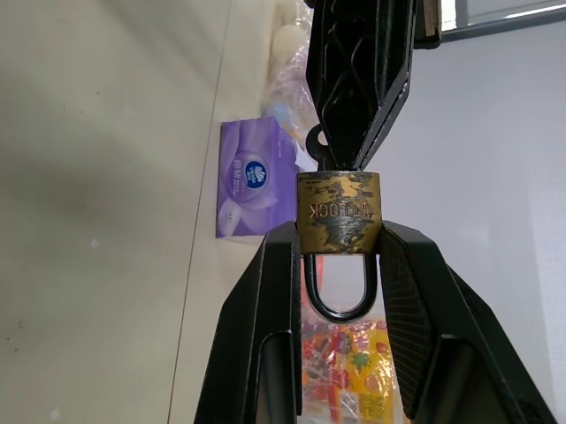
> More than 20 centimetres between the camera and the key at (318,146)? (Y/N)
N
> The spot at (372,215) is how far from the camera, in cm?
~9.8 centimetres
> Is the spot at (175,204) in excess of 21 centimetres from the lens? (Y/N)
Y
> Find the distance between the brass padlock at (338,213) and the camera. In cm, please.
~9.8 centimetres
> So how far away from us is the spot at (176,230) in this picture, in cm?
~29.0 centimetres
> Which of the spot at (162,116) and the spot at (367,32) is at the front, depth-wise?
the spot at (367,32)
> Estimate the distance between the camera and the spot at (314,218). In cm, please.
~9.8 centimetres
